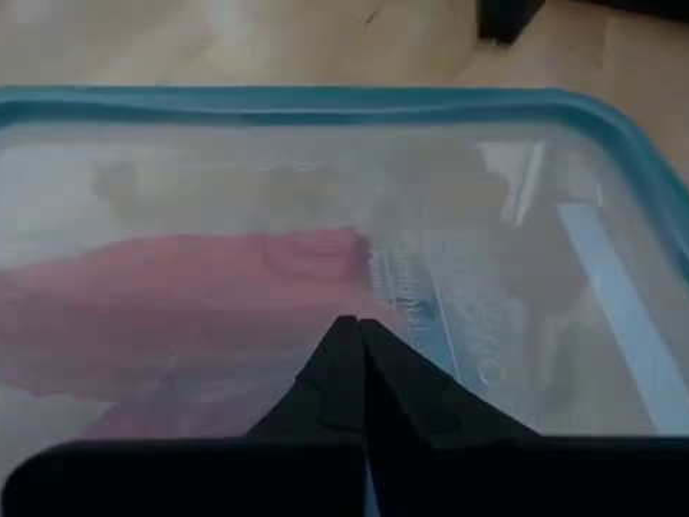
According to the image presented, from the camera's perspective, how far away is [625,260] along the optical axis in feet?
0.81

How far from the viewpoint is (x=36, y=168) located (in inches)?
9.61

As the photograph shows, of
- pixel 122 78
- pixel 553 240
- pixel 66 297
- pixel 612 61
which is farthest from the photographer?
pixel 612 61

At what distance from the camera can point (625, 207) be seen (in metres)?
0.27

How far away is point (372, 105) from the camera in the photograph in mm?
293

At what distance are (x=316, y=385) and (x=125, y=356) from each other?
14.0 cm

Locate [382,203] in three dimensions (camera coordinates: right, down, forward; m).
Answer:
(0.020, -0.029, 0.248)

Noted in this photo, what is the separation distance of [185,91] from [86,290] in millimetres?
147

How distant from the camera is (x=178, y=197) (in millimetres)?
239

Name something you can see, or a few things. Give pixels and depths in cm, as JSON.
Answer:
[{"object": "teal-rimmed lid", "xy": [286, 106], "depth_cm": 28.9}]

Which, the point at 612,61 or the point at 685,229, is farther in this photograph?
the point at 612,61

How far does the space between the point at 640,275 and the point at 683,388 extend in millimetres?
60

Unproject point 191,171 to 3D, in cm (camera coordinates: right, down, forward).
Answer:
(-8.5, -4.8, 25.2)

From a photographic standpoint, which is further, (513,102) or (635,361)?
(513,102)

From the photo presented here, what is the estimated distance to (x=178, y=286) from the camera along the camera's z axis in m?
0.20

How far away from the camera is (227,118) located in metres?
0.28

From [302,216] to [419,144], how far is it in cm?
9.2

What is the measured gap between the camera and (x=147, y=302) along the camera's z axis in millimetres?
198
